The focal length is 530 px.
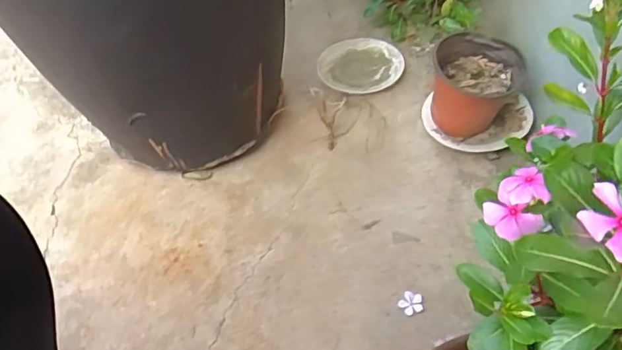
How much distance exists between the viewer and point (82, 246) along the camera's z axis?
789 mm

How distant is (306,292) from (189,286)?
0.17m

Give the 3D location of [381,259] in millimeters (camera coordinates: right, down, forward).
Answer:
(100, 119, 742)

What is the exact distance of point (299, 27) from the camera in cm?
101.5

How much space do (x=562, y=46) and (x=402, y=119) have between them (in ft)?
1.50

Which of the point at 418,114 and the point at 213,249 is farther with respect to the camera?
the point at 418,114

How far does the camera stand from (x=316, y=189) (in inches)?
32.41

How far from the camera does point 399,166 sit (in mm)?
836

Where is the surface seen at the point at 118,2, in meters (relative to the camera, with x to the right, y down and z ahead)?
(-0.213, -0.190, 0.581)

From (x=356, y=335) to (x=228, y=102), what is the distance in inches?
14.56

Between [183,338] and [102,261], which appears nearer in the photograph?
[183,338]

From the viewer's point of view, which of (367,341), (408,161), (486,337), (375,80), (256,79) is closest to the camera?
(486,337)

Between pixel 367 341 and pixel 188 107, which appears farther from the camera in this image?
pixel 188 107

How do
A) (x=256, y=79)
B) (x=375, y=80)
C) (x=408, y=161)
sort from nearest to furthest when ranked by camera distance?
(x=256, y=79) → (x=408, y=161) → (x=375, y=80)

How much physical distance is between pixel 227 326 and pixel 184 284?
9.2 centimetres

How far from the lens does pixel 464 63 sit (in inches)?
32.31

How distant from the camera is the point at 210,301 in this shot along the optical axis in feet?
2.38

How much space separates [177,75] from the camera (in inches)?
27.55

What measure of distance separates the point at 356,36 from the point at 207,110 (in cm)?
39.3

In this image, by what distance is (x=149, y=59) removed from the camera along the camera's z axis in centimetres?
66.7

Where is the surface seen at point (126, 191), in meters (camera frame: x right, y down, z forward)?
(-0.298, 0.027, 0.847)

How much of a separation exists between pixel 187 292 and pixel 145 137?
23.2 cm

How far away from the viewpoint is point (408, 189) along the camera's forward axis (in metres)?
0.81
